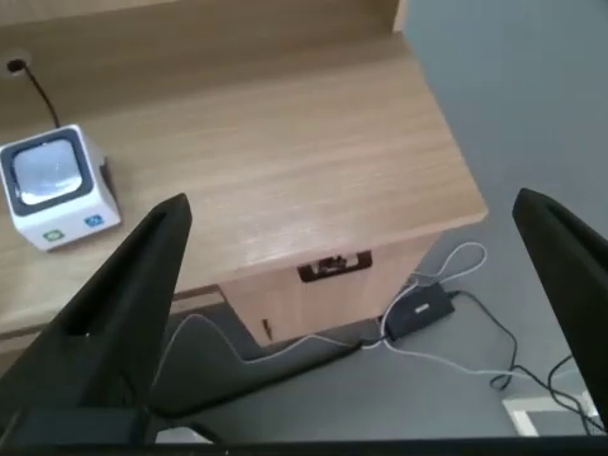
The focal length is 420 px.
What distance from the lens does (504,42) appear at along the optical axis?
1574mm

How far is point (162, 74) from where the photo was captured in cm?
59.8

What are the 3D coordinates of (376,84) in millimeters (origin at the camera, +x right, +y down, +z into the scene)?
(110, -215, 615)

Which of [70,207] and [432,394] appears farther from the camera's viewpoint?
[432,394]

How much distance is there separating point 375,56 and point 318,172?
0.228m

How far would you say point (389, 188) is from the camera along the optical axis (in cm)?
54.5

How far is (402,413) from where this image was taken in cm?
107.3

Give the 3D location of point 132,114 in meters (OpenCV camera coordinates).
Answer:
(-0.236, -0.157, 0.580)

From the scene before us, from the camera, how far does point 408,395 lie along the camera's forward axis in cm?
108.8

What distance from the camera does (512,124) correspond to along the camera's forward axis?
1.423 meters

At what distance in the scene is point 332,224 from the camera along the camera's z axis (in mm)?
523

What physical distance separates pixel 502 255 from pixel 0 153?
1222 millimetres

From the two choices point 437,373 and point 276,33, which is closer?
point 276,33

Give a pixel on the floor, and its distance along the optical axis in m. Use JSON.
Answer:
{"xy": [462, 357], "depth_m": 1.125}

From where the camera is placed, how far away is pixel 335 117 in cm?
58.8

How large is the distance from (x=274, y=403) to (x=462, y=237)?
73.3 cm

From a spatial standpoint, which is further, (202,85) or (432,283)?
(432,283)

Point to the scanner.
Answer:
[51,188]

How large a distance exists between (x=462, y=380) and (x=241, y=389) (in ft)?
1.955
